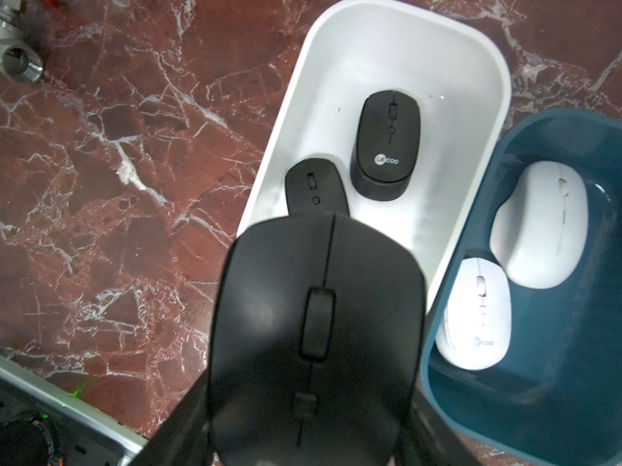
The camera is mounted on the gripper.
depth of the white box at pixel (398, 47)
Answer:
about 23.6 centimeters
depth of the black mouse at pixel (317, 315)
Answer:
about 6.4 centimeters
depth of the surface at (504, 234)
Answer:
about 25.5 centimeters
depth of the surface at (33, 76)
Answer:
about 28.2 centimeters
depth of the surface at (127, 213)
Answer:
about 28.9 centimeters
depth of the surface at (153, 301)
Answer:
about 28.8 centimeters
